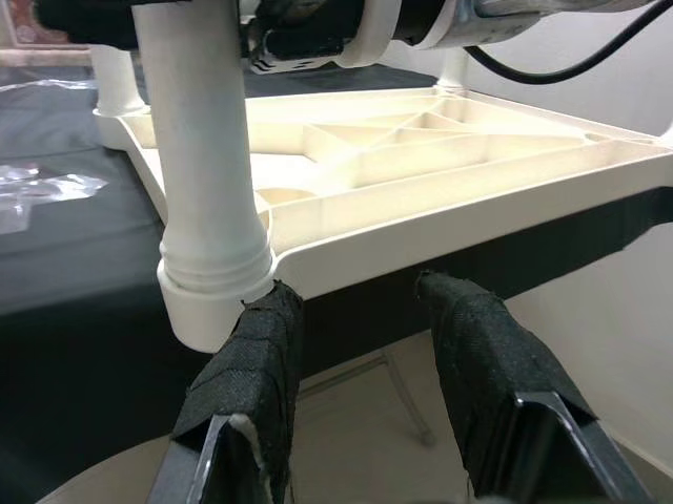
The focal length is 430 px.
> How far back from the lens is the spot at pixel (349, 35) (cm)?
Approx. 14.6 centimeters
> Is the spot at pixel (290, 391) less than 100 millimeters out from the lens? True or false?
True
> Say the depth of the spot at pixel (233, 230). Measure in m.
Approx. 0.172 meters
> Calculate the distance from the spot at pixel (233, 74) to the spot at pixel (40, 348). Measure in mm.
Approx. 193 millimeters
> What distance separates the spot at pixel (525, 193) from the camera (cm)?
Approx. 28.3 centimeters
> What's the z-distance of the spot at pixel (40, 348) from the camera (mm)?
Approx. 233 millimeters
